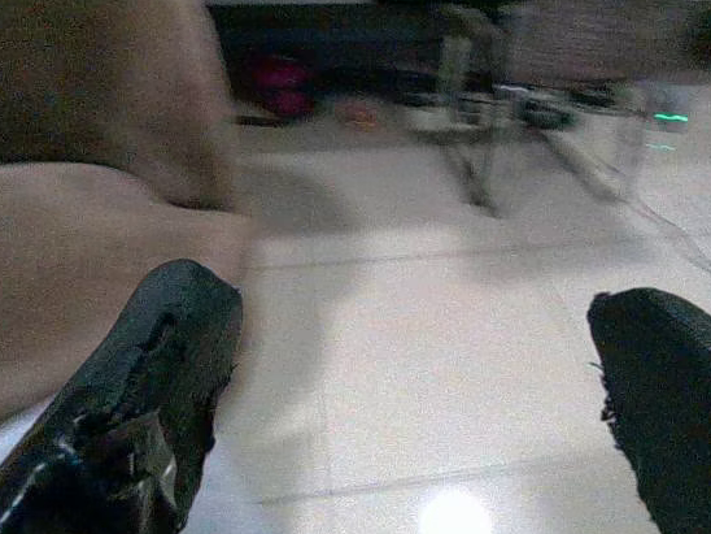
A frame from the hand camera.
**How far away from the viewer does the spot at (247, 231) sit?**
Somewhere near 843 millimeters.

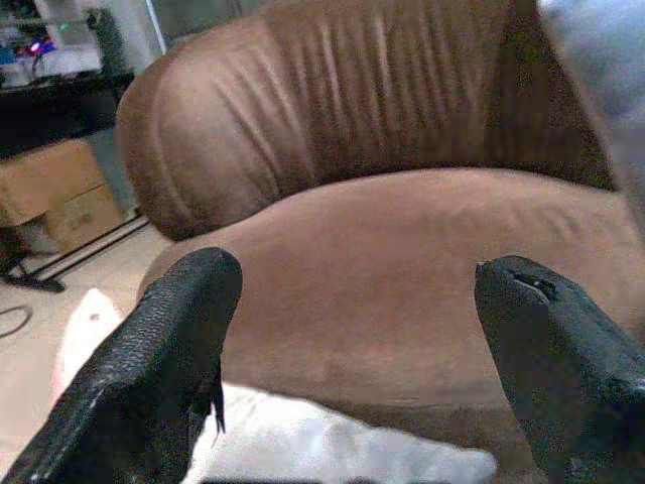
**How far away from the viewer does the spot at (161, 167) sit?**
Somewhere near 620 millimeters.

